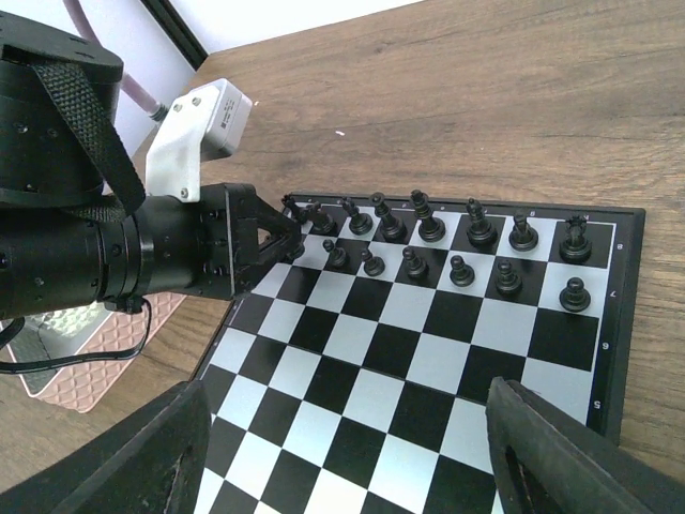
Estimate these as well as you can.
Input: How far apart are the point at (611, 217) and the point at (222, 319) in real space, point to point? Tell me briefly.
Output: Around 11.6 inches, point to point.
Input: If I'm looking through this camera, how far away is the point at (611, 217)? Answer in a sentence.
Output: It's 10.1 inches away.
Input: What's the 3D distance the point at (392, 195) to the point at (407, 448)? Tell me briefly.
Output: Looks like 8.3 inches.
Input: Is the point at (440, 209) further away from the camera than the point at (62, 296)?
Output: Yes.
